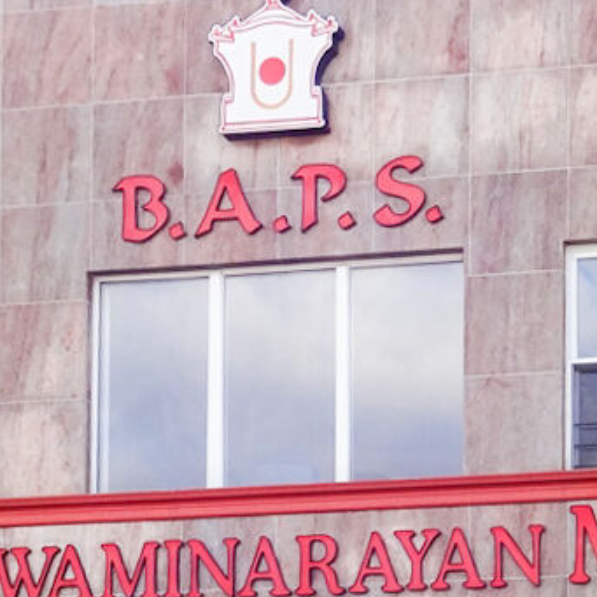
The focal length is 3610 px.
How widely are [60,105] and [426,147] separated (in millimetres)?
3010

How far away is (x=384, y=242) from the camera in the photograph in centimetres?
2792

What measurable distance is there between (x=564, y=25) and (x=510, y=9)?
45 cm

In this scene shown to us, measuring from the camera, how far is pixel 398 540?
27.3 m

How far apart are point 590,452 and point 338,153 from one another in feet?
10.1

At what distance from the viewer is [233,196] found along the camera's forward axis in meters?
28.2

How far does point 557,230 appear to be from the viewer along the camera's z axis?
2757cm

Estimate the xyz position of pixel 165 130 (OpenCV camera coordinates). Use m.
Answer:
(-1.05, -1.33, 28.50)

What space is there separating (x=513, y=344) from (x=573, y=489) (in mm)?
1242

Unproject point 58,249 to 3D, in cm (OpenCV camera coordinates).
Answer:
(-190, -39, 2850)

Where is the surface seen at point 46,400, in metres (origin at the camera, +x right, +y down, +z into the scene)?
(-1.98, 0.80, 28.23)

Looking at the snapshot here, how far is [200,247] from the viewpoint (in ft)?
92.8

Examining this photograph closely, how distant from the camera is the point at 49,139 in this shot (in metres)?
28.7

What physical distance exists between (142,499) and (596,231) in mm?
4046

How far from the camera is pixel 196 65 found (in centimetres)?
2852

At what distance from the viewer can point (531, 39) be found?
27913 millimetres

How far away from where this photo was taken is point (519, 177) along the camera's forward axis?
2773 cm

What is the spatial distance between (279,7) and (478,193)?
219 cm
